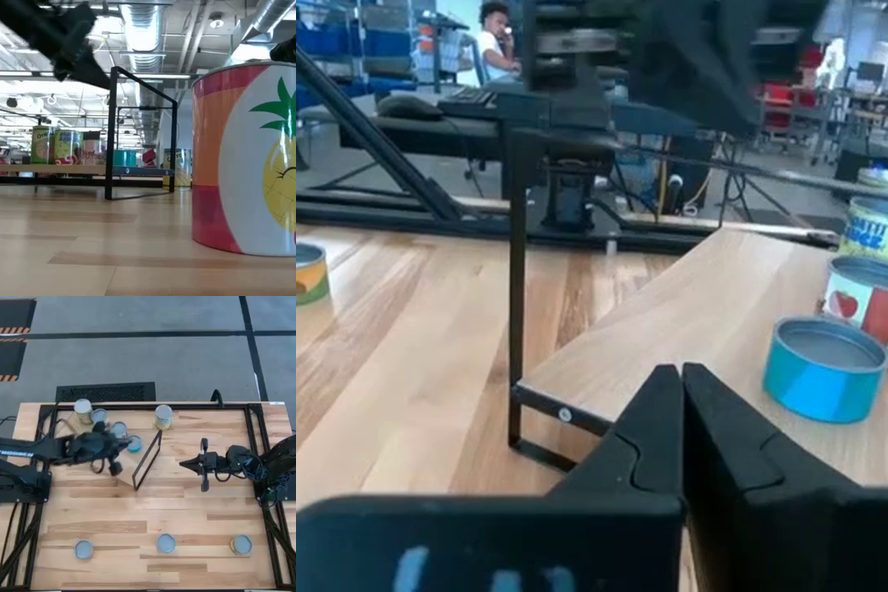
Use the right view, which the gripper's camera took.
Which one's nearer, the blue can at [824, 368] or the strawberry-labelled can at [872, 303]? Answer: The blue can
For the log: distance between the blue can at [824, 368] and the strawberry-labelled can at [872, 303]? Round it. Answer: 0.08 m
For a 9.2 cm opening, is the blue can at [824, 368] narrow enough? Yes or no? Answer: Yes
